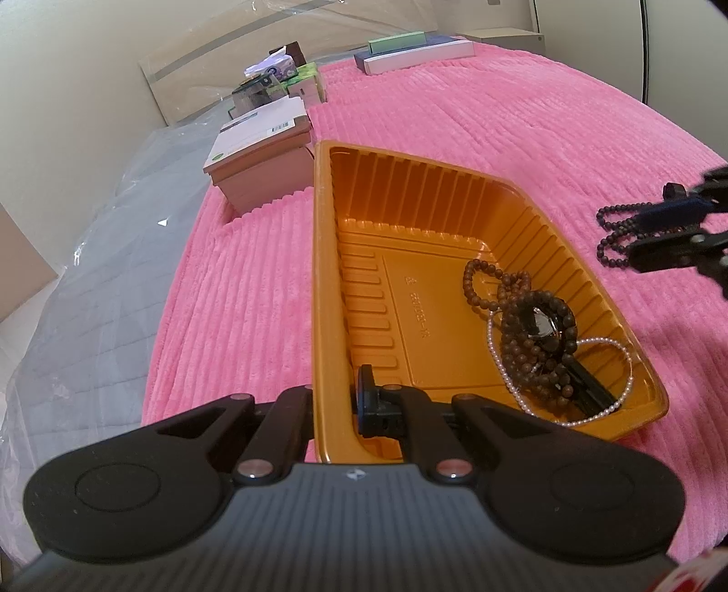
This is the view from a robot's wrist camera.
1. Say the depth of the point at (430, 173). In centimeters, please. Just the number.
27.4
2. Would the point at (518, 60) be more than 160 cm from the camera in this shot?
No.
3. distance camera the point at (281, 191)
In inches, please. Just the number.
19.0
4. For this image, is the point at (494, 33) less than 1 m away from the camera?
No.
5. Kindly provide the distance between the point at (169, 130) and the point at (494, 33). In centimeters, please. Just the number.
184.3
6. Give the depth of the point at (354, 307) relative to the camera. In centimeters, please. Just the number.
22.8
